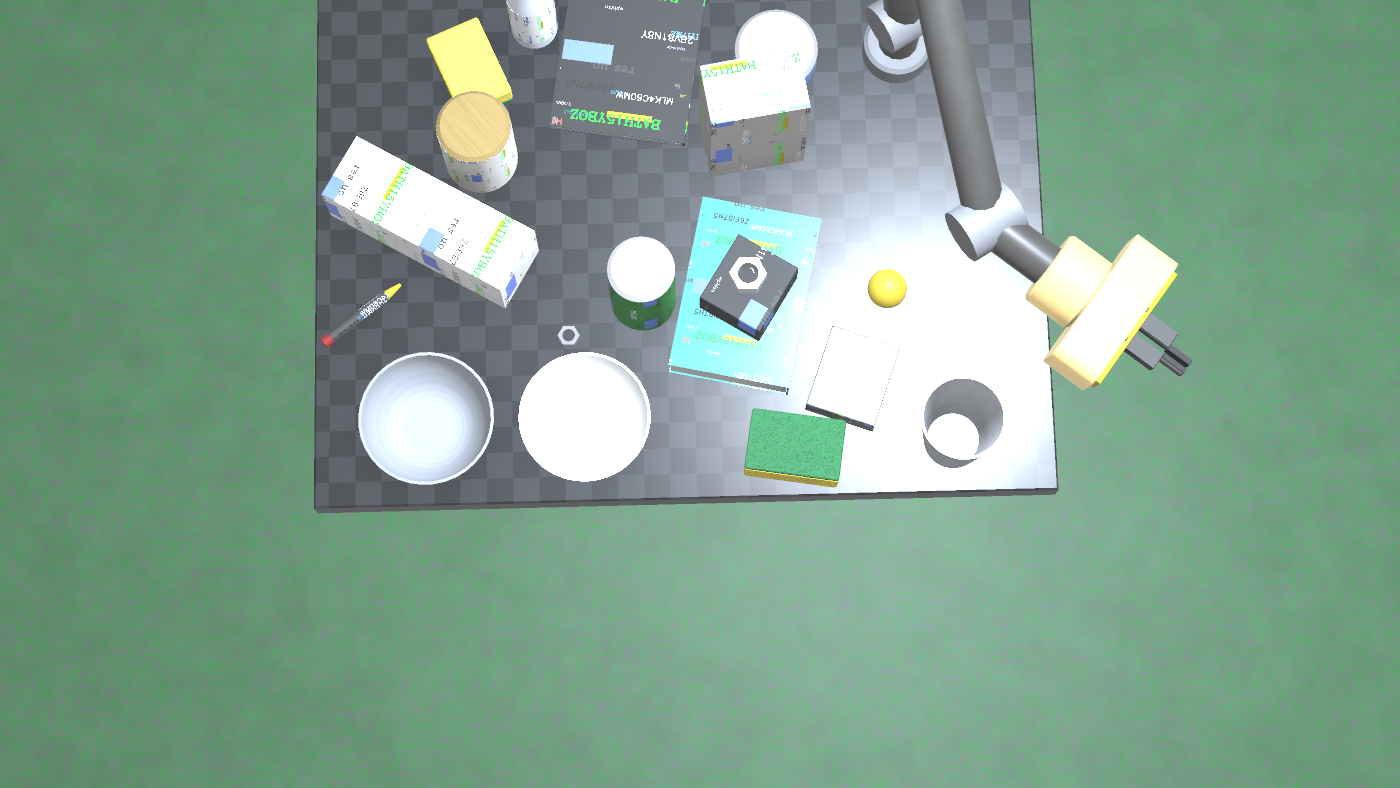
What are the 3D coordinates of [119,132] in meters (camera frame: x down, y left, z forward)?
(-0.344, 0.764, 3.357)

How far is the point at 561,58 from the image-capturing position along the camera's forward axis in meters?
2.63

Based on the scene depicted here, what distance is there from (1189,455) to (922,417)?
91.4 cm

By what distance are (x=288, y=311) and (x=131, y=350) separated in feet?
0.68

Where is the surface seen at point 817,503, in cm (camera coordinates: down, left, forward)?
(14.0, -15.0, 325.2)

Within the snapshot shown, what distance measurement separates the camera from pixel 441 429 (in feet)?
8.38

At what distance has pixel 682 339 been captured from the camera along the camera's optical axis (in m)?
2.55

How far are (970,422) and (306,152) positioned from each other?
3.842 feet

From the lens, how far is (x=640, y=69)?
2.63 m

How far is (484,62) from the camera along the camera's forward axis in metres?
2.61

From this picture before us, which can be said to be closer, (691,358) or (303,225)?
(691,358)

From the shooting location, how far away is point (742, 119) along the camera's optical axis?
8.061 feet

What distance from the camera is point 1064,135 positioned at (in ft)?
11.03

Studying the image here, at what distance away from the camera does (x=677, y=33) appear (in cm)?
264.2

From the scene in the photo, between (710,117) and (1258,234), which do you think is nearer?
(710,117)

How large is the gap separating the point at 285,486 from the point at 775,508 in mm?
626
